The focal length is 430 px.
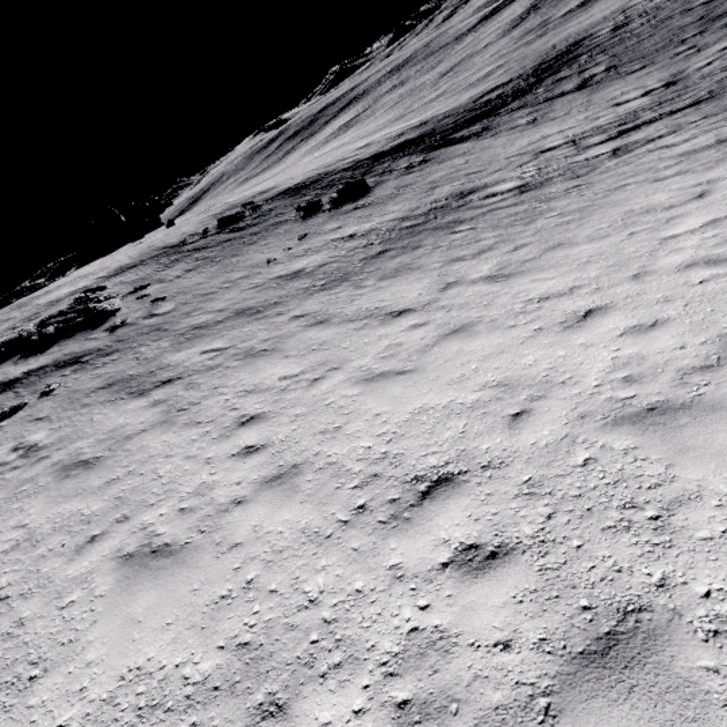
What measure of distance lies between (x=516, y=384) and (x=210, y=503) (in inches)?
175

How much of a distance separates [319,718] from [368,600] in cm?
92

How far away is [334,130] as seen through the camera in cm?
7430

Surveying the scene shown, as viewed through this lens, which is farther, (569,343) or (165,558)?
(569,343)

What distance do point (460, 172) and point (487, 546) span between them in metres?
21.2

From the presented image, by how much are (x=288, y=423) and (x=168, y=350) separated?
24.1 ft

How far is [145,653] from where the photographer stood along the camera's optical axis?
3.96 metres

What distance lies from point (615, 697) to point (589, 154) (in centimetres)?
1864

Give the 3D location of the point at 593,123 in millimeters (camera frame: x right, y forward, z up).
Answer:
(10065, 19280, 10423)

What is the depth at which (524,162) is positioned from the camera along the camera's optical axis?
18.9m

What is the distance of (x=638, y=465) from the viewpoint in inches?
153

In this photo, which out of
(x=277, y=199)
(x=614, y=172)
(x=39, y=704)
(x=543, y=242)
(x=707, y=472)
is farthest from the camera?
(x=277, y=199)

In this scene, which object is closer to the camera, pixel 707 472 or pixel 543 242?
pixel 707 472

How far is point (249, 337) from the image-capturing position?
38.2 ft

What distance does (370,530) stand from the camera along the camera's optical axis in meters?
4.38

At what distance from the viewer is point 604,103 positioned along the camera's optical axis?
68.9 ft

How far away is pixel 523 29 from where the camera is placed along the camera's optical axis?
1864 inches

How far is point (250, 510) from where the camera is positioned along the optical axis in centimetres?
535

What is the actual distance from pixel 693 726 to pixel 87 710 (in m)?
4.54

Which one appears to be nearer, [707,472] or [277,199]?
[707,472]

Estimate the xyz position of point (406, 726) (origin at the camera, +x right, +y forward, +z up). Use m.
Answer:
(0.28, 2.71, -2.37)

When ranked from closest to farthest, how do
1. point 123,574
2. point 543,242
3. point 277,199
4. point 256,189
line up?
point 123,574, point 543,242, point 277,199, point 256,189

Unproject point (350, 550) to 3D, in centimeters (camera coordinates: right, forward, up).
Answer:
(-13, 423, -187)
